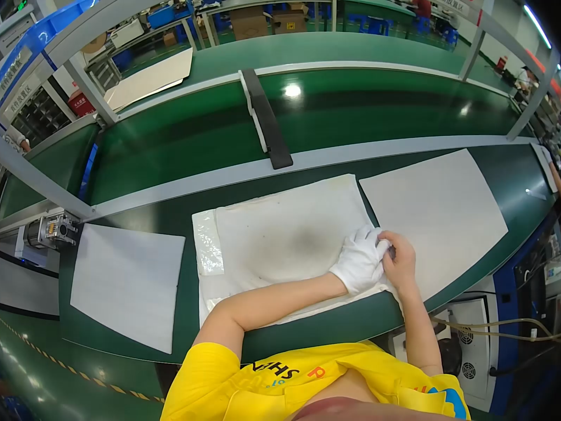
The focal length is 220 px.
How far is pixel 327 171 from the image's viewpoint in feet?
1.620

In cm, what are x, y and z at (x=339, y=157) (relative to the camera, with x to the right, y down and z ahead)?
(14.5, -12.7, 50.3)

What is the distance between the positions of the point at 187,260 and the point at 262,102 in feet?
1.552

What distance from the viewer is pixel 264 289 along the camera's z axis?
38.8 cm

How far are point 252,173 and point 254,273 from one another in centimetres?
23.1

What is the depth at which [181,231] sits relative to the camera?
18.03 inches

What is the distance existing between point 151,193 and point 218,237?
256 millimetres

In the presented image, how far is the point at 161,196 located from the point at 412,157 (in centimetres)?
67.8

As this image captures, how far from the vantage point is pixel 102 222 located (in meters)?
0.456

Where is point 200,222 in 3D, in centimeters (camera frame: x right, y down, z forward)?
(-16.9, 2.5, 43.7)

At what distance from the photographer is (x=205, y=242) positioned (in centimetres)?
42.5

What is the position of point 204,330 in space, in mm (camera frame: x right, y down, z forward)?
(-118, 193, 291)

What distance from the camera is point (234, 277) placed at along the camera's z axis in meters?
0.410

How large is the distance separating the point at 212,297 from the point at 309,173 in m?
0.347

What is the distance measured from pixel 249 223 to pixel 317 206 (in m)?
0.147

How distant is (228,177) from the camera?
1.613ft

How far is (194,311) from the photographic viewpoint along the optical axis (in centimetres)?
38.4

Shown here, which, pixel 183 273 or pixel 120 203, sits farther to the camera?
pixel 120 203

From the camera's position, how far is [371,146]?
20.15 inches

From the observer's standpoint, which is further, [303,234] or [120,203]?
[120,203]
